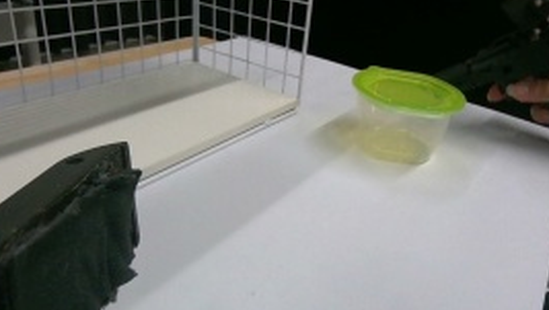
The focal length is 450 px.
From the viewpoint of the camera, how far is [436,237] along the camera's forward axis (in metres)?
0.314

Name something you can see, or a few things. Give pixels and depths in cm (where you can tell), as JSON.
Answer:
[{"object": "lime-green lid", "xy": [408, 89], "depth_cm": 43.3}, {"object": "white wire basket rack", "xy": [77, 15]}]

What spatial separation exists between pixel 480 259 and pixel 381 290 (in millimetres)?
84

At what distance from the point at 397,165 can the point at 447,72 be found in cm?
12.9

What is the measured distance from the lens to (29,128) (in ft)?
1.203

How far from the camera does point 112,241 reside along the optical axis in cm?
8.6

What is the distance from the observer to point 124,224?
88mm

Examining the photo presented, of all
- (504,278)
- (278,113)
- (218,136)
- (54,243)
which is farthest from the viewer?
(278,113)

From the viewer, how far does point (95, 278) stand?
8.0cm

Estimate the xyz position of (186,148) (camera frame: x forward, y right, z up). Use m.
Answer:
(0.365, -0.070, 0.005)

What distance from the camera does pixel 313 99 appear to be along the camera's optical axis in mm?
528

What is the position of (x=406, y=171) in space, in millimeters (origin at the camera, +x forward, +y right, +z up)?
(395, 119, -15)

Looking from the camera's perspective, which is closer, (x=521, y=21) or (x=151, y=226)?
(x=151, y=226)

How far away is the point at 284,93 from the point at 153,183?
23.5 centimetres

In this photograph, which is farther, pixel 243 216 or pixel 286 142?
pixel 286 142

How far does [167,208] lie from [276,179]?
90 millimetres

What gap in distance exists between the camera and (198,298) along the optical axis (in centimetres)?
24.8

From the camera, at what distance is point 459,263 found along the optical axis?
28.9 centimetres
